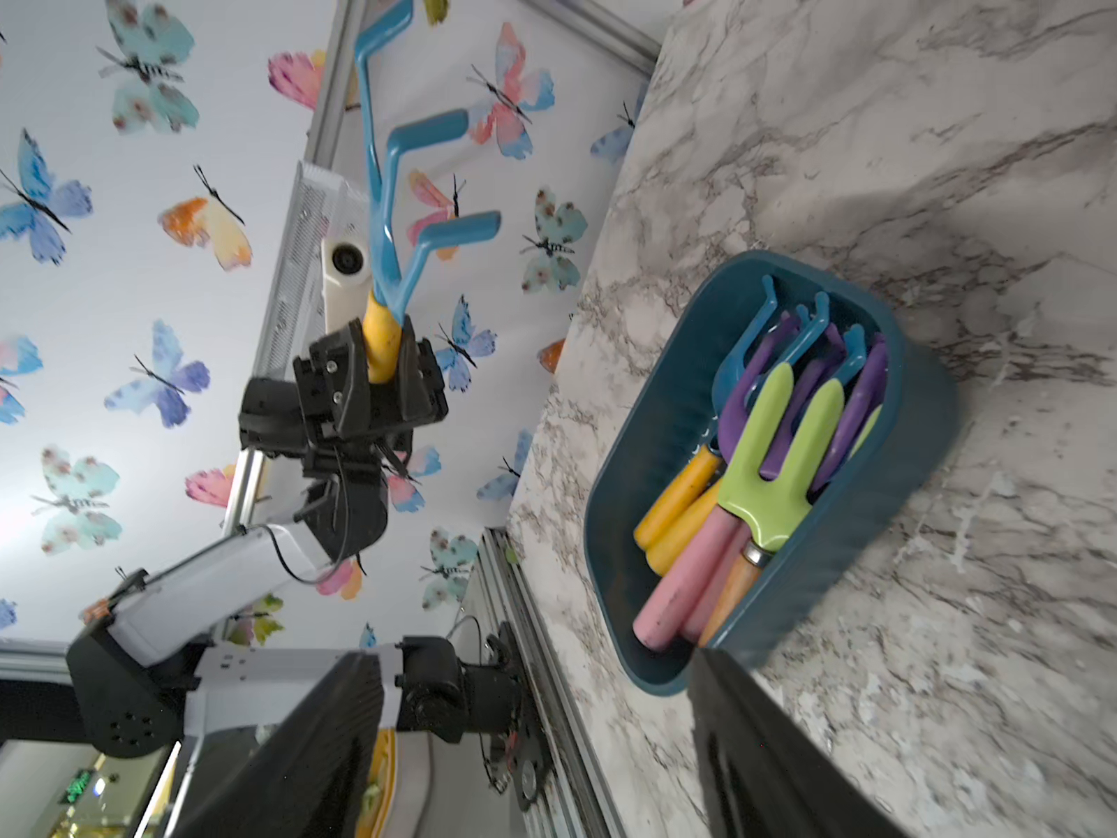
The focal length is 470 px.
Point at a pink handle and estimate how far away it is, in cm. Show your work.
Position in the image: (672, 600)
Endpoints: (644, 645), (729, 513)
Span in pixels = sqrt((729 - 644)^2 + (645 - 513)^2) = 157 px
Physical span ≈ 9.9 cm
Distance = focal length * physical span / span in pixels = 470 * 9.9 / 157 = 29.6 cm
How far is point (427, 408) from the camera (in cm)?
31.1
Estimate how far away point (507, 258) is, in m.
0.733
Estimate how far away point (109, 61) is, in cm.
56.7
